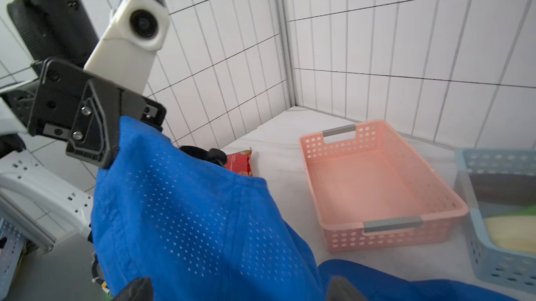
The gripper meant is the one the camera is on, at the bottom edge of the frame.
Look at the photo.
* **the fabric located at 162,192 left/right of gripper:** left
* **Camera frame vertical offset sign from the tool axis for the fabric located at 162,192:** up
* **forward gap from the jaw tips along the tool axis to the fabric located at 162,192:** 5.3 cm
